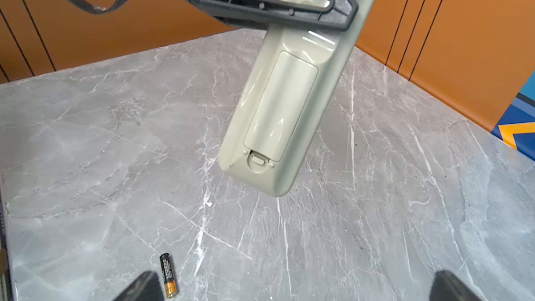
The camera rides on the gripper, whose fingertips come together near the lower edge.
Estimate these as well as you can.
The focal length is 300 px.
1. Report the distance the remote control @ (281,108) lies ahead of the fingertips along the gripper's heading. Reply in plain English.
Looks like 0.089 metres.
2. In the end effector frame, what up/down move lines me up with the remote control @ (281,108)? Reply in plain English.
Target offset 0.016 metres up.
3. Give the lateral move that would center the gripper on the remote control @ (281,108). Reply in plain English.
Probably 0.009 metres to the left.
